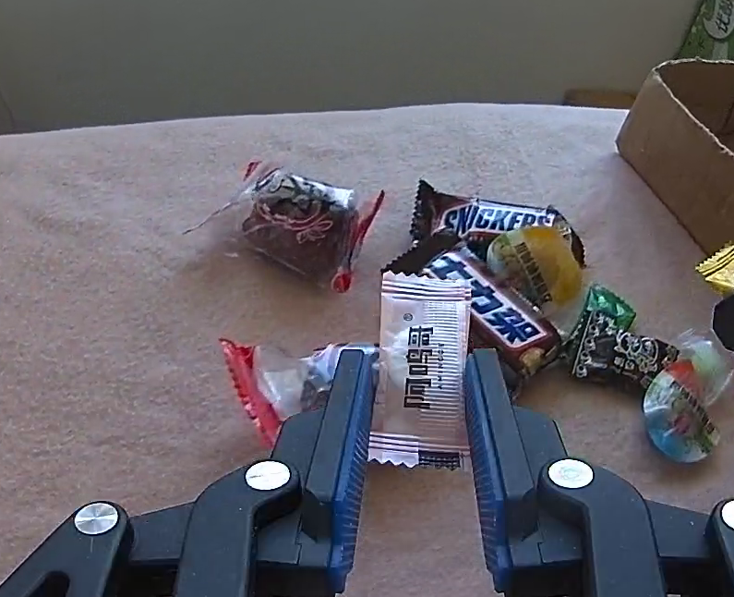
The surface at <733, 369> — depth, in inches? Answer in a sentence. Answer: The surface at <733, 369> appears at a camera distance of 9.0 in.
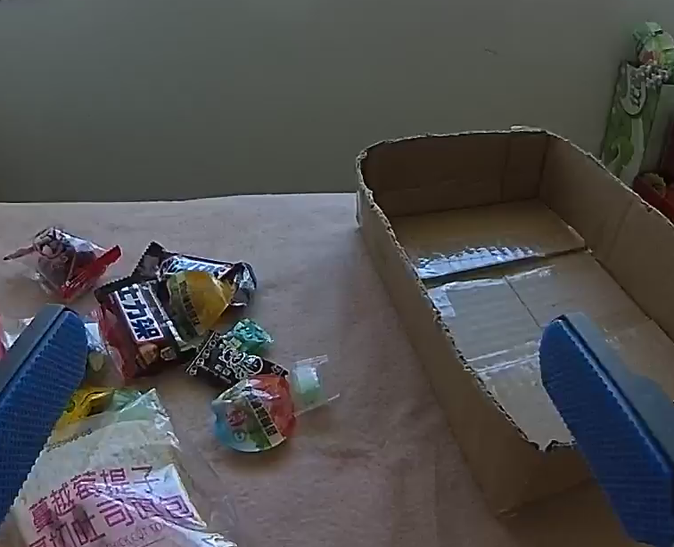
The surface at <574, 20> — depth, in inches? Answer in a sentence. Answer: The surface at <574, 20> appears at a camera distance of 30.0 in.
